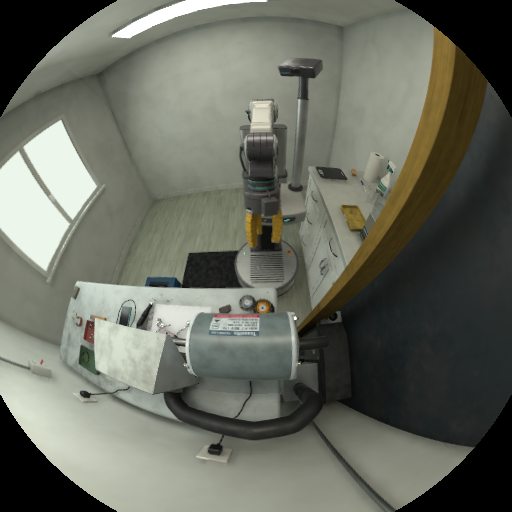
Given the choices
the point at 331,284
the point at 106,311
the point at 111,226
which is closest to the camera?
the point at 106,311

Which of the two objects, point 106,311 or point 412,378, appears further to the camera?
point 106,311

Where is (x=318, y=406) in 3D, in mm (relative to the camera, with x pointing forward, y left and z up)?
(377, -194, -467)

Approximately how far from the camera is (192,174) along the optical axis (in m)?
2.323

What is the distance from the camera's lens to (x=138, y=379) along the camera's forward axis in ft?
0.881

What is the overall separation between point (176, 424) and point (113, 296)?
705 mm

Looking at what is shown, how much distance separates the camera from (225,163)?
2.208m

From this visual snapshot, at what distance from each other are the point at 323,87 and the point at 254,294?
2298mm

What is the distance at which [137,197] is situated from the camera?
2.216 metres

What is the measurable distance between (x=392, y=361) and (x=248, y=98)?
2.443 metres

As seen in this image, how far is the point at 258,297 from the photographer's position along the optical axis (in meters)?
0.684

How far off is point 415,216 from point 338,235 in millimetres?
632

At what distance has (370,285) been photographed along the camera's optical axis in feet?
1.803

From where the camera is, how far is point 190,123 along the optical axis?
1.651m

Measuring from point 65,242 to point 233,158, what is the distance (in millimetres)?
2281

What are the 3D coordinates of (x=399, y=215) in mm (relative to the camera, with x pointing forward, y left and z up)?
(210, -230, 65)

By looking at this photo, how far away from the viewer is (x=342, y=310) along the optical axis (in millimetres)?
798

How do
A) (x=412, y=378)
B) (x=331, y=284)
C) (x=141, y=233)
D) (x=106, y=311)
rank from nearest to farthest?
(x=412, y=378), (x=106, y=311), (x=331, y=284), (x=141, y=233)

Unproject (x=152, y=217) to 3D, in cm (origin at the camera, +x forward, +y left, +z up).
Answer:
(238.9, 163.2, 60.7)

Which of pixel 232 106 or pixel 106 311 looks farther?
pixel 232 106

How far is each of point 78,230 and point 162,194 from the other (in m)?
1.630

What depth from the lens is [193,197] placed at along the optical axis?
254.3 centimetres

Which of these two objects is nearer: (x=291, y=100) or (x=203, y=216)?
(x=291, y=100)
